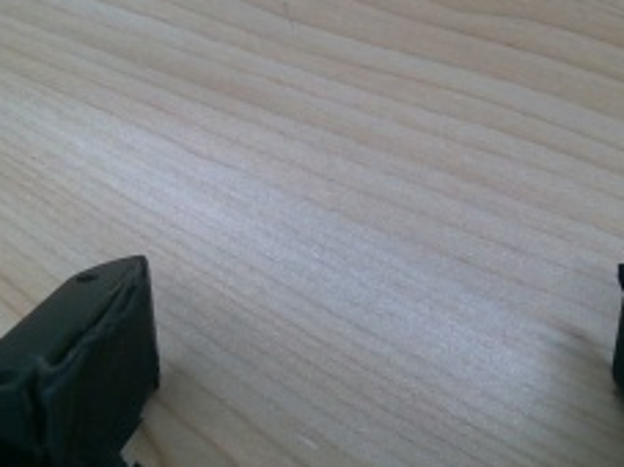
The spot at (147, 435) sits 10.0 cm from the camera.
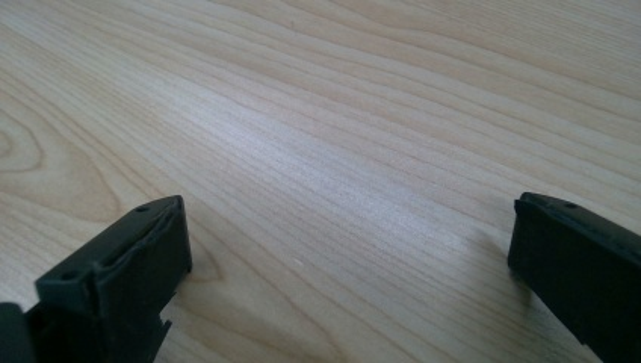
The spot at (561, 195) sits 10.8 cm from the camera.
